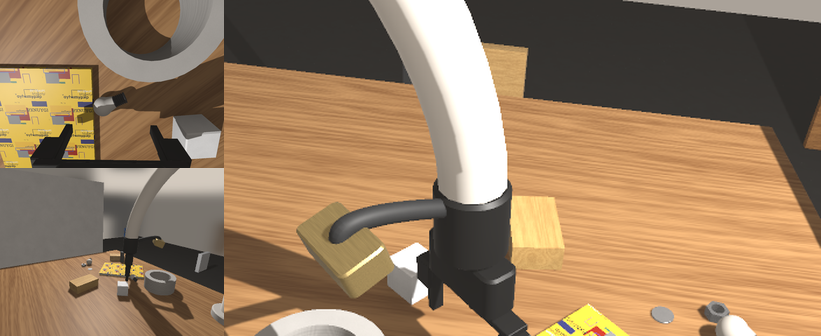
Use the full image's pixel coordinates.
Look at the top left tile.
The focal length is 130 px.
Depth to the book, please.
(1) 107 mm (2) 389 mm (3) 253 mm (4) 165 mm
Answer: 4
how much to nudge the hand left or right for the book
(1) right 81 mm (2) left 81 mm
Answer: 2
